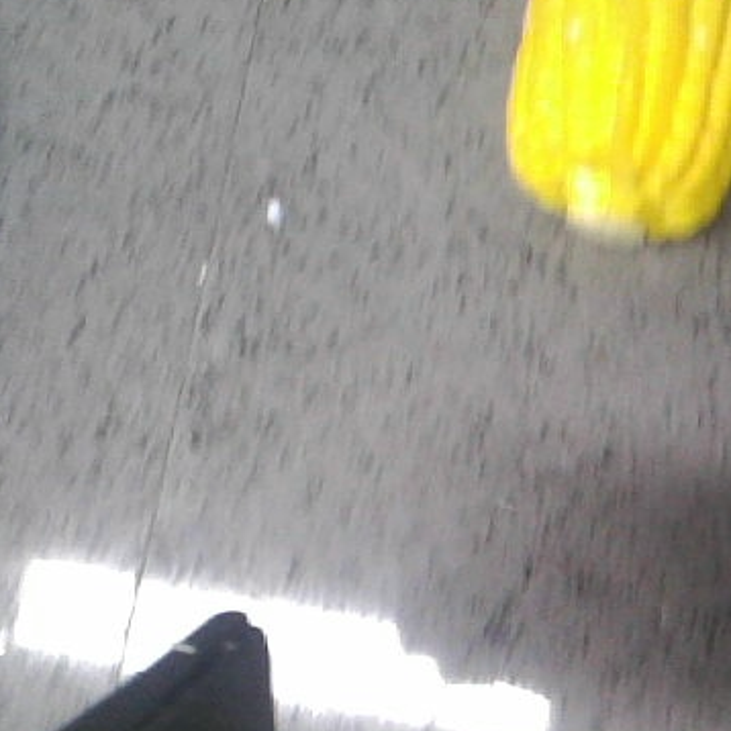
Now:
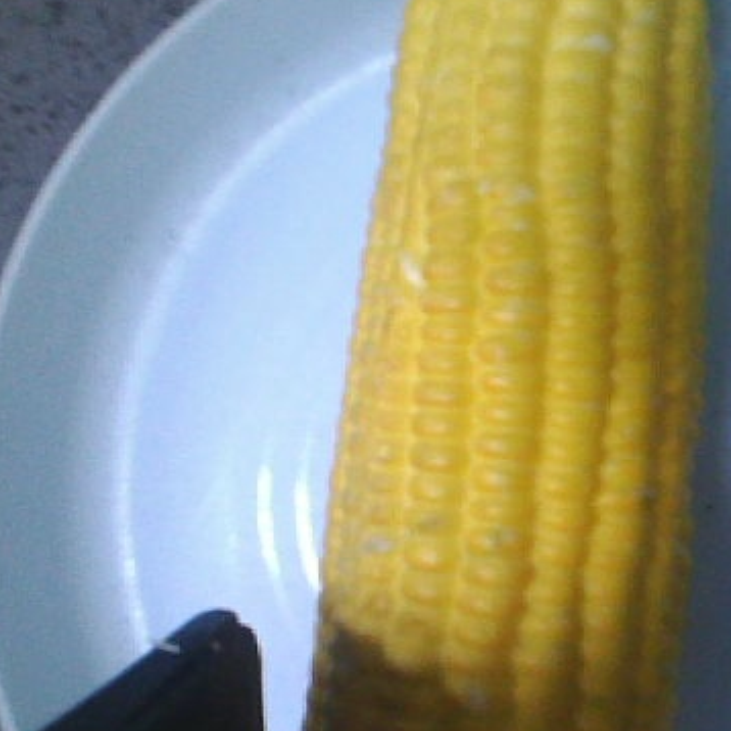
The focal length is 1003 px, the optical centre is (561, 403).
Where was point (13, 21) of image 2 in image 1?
out of view
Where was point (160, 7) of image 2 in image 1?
out of view
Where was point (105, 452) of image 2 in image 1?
out of view
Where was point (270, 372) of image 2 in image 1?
out of view
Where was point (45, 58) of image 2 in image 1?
out of view
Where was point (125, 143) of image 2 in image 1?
out of view
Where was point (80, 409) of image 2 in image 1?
out of view
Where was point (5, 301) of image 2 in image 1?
out of view
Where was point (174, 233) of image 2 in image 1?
out of view
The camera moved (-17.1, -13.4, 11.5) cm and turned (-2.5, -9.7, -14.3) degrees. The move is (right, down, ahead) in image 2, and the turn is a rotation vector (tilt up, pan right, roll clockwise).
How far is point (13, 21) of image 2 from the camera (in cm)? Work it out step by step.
Same point in image 1: out of view, so can't triangulate
Depth by eye ≈ 18.7 cm
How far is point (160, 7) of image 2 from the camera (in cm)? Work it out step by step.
Same point in image 1: out of view, so can't triangulate
Depth by eye ≈ 18.2 cm
